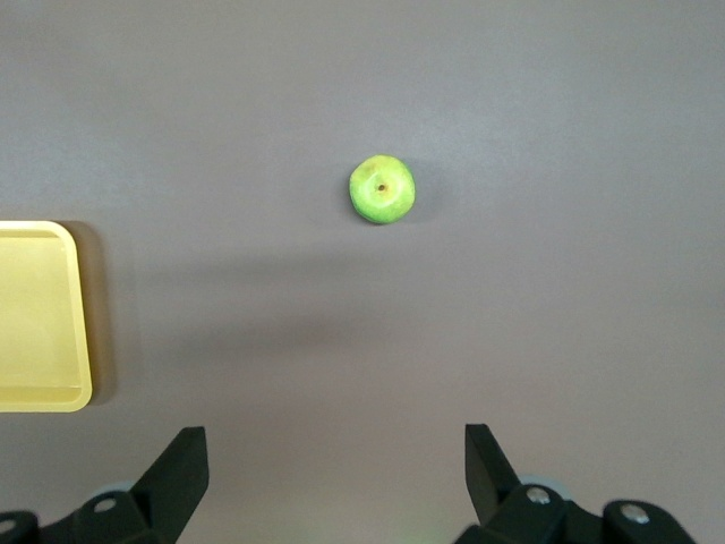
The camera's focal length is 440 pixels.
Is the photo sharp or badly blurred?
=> Fairly sharp, not badly blurred.
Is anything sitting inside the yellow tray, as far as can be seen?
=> No, the part of the yellow tray in view is empty.
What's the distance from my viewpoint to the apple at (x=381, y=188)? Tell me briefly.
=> Somewhere near 50.8 cm.
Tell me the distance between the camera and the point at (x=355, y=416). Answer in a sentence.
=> I'd say 62.6 cm.
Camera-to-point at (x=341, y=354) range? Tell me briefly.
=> Roughly 61.0 cm from the viewpoint.
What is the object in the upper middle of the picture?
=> It is a green apple.
